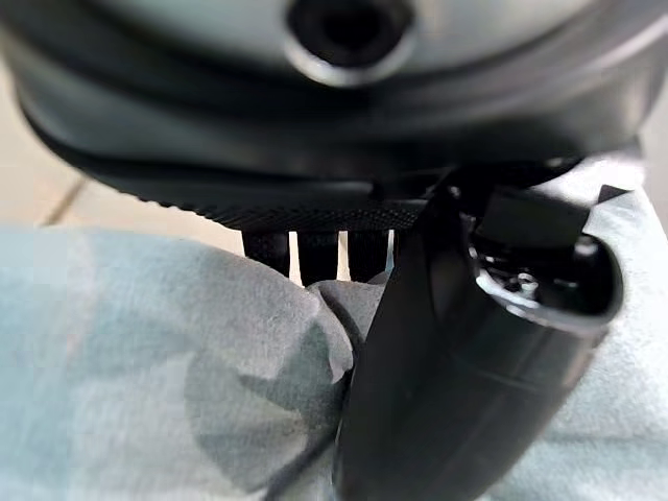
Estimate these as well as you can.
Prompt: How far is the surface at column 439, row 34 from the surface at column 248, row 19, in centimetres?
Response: Around 2.5 cm, point to point.

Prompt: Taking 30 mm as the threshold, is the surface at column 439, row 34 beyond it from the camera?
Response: yes

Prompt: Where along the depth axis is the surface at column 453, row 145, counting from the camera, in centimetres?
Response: About 5.4 cm from the camera.

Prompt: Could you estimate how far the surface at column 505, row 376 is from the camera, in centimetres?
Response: Estimated at 6.1 cm.

